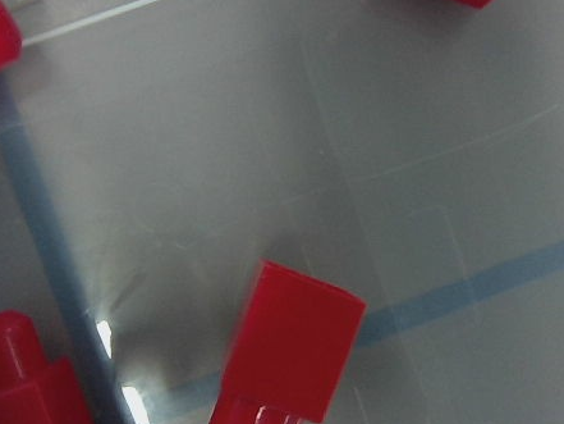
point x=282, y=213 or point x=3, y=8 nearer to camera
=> point x=3, y=8
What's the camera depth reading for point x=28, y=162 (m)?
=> 0.193
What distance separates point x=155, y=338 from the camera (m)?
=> 0.196
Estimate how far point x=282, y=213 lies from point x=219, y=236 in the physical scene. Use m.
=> 0.022
